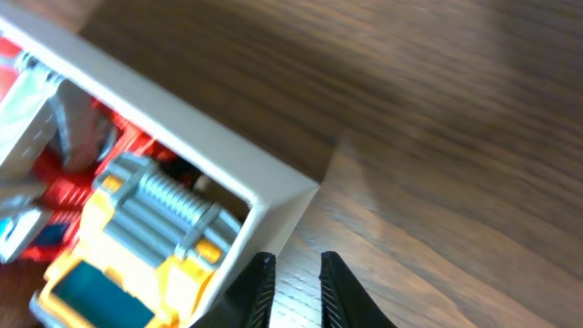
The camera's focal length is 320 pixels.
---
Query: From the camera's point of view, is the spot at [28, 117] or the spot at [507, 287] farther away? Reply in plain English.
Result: The spot at [507, 287] lies farther out.
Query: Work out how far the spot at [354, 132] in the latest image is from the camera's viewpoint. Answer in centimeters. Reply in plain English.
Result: About 16.8 centimetres.
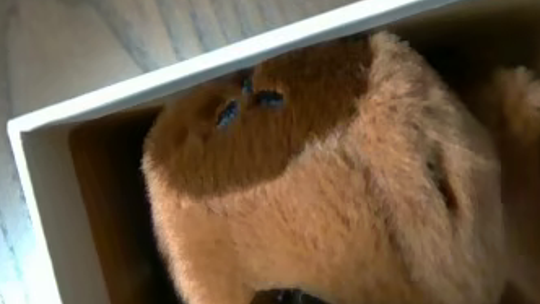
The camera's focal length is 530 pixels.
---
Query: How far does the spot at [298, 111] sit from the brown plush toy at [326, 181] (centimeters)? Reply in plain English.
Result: Close to 1.4 centimetres.
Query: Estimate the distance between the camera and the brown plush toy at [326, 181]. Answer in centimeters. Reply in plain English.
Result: It's 9.2 centimetres away.
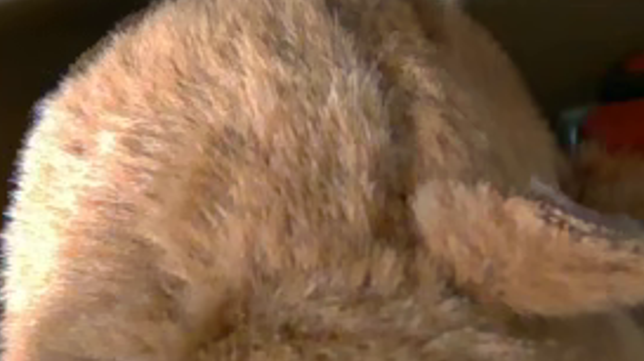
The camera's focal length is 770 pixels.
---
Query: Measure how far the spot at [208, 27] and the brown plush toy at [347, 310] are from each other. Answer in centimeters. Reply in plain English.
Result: Best guess: 3.2 centimetres.
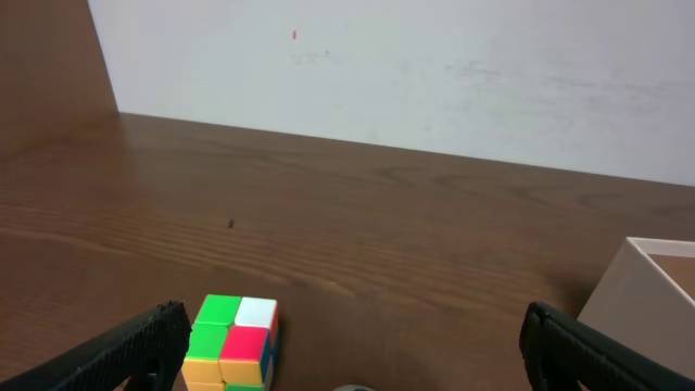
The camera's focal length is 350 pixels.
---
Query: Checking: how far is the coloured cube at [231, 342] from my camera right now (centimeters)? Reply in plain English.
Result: About 21.6 centimetres from the camera.
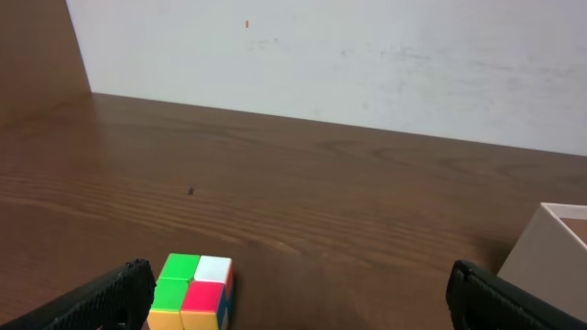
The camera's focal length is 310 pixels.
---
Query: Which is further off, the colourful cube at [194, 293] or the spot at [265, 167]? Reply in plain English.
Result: The spot at [265, 167] is further.
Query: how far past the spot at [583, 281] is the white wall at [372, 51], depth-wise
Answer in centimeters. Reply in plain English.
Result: The white wall at [372, 51] sits 33.0 centimetres further back.
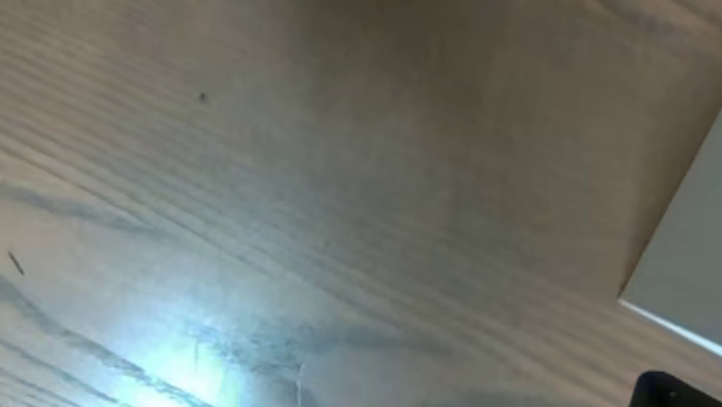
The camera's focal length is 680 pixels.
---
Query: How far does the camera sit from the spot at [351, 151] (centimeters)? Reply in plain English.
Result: The spot at [351, 151] sits about 33.0 centimetres away.
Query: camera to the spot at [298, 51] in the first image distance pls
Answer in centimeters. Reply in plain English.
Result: The spot at [298, 51] in the first image sits about 17.5 centimetres away.
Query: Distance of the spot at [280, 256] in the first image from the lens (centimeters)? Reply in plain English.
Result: Somewhere near 17.4 centimetres.
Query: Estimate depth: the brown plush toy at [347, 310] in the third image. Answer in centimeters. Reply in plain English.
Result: The camera is 6.7 centimetres from the brown plush toy at [347, 310] in the third image.
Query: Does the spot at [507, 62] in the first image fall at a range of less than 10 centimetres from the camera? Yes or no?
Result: No.
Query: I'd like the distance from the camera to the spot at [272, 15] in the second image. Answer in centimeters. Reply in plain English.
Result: Approximately 17.9 centimetres.
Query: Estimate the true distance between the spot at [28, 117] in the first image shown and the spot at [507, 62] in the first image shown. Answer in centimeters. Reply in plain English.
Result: Just about 21.4 centimetres.
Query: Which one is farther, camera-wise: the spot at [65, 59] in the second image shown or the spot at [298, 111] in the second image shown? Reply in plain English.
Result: The spot at [65, 59] in the second image shown, it's more distant.
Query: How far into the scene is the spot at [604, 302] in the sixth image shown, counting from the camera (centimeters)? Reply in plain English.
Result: Maybe 34.7 centimetres.
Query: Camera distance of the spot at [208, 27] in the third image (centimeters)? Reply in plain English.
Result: I'd estimate 7.9 centimetres.
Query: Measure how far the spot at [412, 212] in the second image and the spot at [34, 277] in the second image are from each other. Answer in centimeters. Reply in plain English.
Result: Just about 16.7 centimetres.
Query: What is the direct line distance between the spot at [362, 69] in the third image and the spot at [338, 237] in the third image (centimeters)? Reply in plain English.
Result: 1.7 centimetres
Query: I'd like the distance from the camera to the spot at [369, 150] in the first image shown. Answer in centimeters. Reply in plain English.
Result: 16.6 centimetres from the camera.
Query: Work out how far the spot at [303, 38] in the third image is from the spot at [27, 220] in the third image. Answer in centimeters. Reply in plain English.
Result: That's roughly 3.3 centimetres.
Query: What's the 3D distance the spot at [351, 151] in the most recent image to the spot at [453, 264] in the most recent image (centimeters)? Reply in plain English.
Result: 7.4 centimetres
